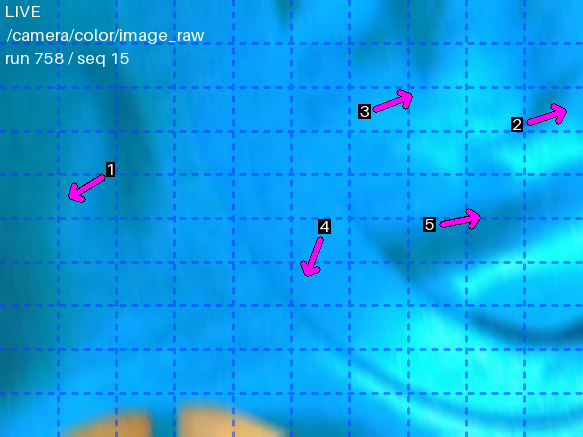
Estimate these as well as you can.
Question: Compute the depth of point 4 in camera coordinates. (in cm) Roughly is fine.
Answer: 13

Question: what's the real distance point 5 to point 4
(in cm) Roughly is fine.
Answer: 4

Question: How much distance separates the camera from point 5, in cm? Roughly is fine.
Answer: 15

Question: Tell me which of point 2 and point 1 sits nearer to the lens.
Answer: point 1

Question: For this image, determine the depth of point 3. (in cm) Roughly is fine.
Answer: 14

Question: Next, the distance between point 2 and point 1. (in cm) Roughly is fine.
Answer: 9

